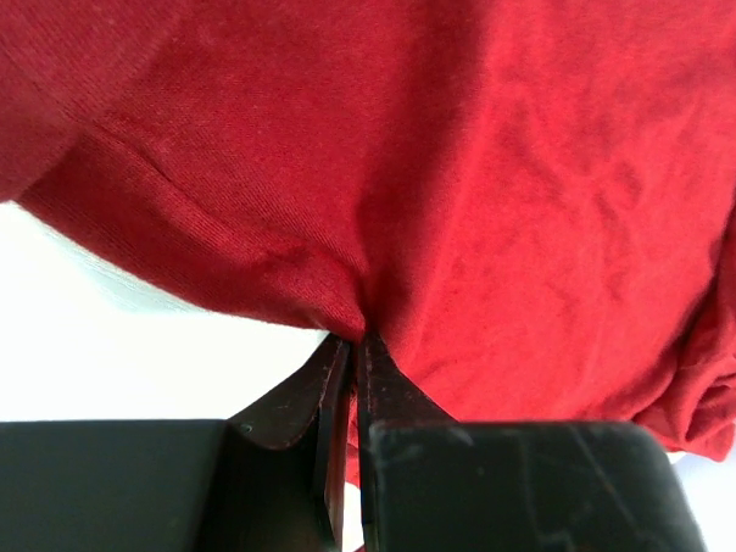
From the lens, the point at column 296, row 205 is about 0.110 metres away.
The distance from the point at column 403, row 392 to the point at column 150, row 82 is 0.072 metres.
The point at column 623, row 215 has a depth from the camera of 0.185 metres.
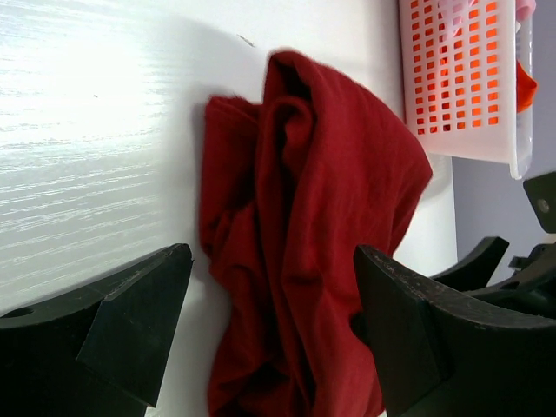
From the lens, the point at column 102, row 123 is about 0.124 metres away.
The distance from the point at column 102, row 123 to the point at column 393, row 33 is 0.327 metres.
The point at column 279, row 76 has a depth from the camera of 0.147 metres.
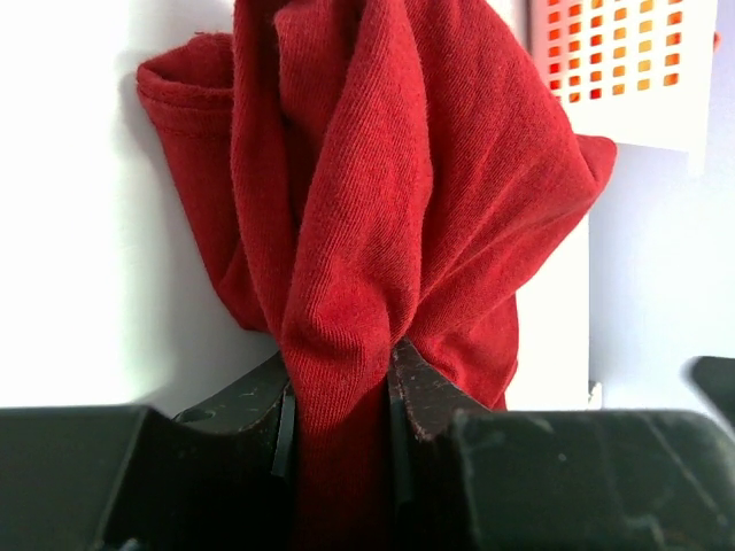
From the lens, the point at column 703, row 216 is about 0.518 metres away.
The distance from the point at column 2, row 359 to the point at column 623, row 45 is 0.323 metres.
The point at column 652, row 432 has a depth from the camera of 0.033 metres.
